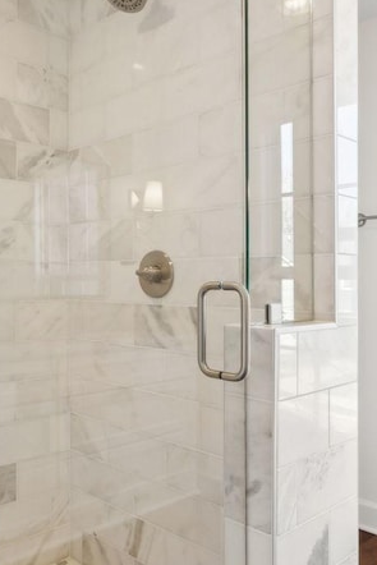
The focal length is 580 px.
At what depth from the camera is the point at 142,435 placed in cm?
143

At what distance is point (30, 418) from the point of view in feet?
4.64

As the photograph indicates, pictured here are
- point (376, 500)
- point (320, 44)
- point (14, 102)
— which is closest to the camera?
point (14, 102)

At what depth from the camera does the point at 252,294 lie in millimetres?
1365

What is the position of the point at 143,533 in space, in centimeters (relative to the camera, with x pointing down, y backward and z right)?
(62, -142, -11)

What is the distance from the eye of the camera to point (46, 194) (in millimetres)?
1384

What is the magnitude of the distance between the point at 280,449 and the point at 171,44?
98 cm

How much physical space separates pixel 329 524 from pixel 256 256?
0.69 m

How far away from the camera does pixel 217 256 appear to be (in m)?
1.36

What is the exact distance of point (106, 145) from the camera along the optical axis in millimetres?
1401

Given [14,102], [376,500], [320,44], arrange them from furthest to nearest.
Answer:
[376,500]
[320,44]
[14,102]

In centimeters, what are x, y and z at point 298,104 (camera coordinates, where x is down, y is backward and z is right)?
(-46, -154, 28)

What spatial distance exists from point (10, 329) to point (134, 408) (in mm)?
366

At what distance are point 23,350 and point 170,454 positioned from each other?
1.44ft

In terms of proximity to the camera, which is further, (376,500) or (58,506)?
(376,500)

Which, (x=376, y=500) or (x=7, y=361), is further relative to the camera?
(x=376, y=500)

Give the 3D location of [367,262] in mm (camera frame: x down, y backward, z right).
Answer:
(-90, -2765, 814)

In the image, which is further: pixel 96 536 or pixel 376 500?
pixel 376 500

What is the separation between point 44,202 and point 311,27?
84 centimetres

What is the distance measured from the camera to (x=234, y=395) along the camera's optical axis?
1363 mm

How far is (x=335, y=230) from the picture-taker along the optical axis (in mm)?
1518

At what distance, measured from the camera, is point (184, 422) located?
1.40 meters

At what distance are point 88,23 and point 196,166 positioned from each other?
434mm
